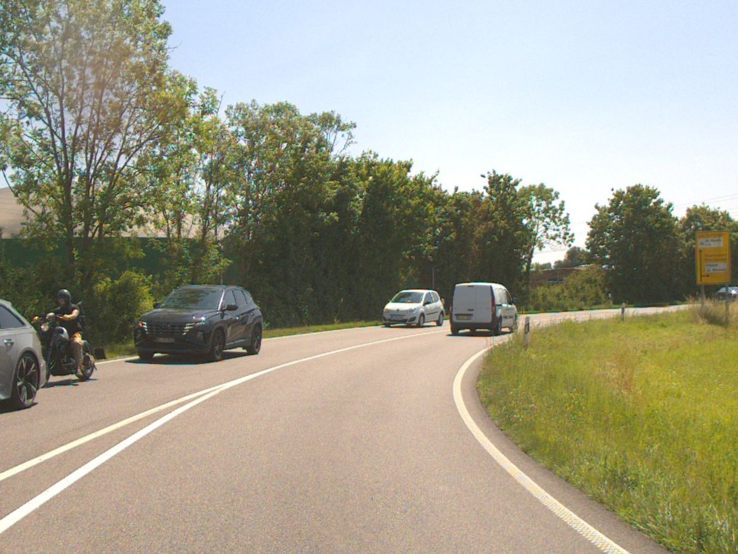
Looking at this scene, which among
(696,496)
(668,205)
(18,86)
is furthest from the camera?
(668,205)

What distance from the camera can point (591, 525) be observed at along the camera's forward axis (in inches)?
276

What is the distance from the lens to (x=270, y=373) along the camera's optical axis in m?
19.2

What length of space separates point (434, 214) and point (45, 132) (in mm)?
32430

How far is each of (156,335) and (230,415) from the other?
31.4ft

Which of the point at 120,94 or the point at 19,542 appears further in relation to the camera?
the point at 120,94

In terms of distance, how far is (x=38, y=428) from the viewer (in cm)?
1118

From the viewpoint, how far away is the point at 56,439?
10.4 meters

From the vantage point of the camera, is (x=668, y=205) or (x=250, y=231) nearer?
(x=250, y=231)

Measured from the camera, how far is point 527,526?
22.8 ft

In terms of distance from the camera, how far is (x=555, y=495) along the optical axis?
26.7 ft

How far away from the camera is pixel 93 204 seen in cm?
2702

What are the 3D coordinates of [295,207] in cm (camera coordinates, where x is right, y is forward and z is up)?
(-300, 4183, 270)

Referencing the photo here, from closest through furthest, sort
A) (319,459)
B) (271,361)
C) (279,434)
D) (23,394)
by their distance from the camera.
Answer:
(319,459)
(279,434)
(23,394)
(271,361)

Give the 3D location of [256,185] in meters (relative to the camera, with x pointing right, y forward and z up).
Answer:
(-4.41, 40.39, 3.42)

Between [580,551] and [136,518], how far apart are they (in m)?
2.90

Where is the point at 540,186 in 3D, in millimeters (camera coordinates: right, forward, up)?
(11051, 67889, 5572)

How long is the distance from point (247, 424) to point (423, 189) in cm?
3795

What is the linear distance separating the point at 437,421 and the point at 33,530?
22.6 feet

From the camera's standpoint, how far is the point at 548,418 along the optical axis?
12.1m

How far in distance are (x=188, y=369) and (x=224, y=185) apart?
16209 millimetres

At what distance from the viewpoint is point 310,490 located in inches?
314
